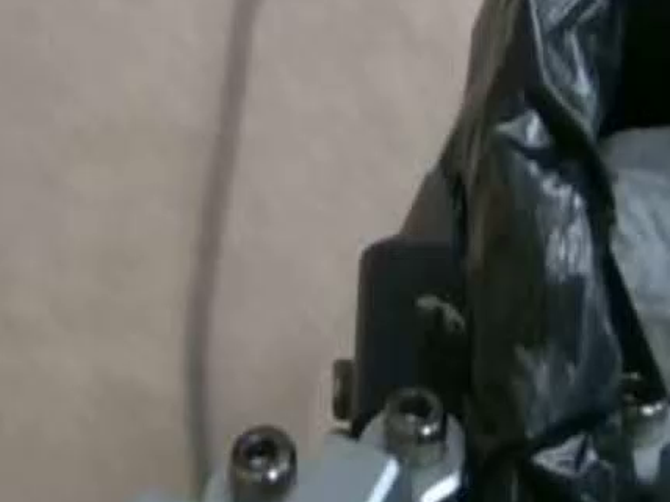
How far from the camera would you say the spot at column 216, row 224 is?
The spot at column 216, row 224 sits about 52.2 cm away.
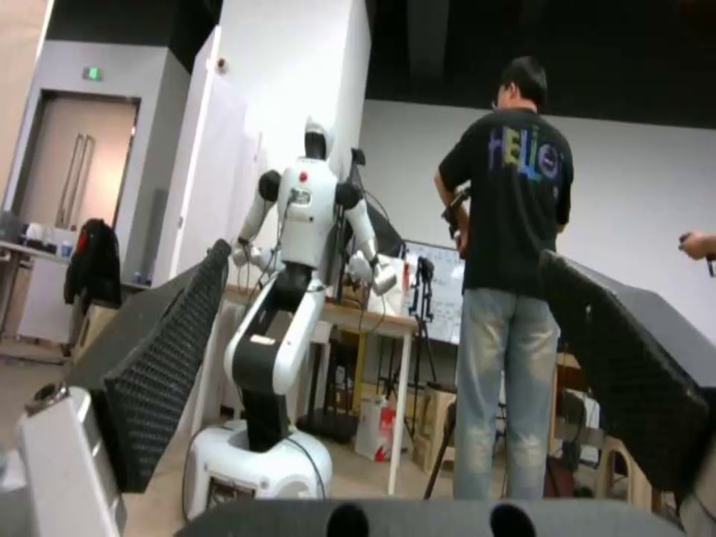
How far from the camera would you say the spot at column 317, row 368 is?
The spot at column 317, row 368 sits about 259.9 cm away.
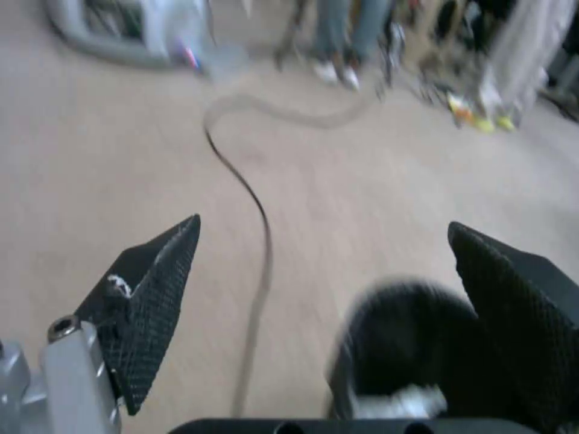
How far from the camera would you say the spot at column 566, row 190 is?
The spot at column 566, row 190 sits about 140.7 cm away.
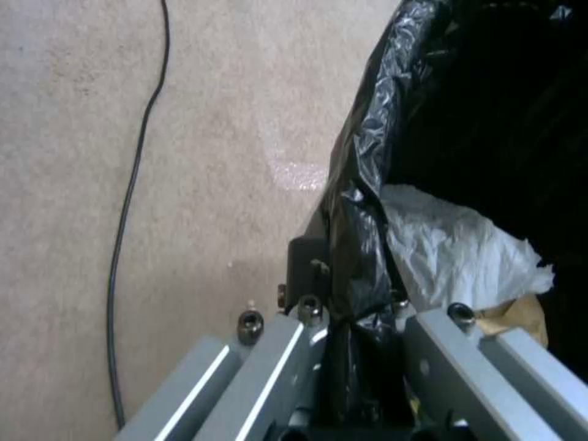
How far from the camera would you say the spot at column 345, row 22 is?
The spot at column 345, row 22 sits about 81.4 cm away.
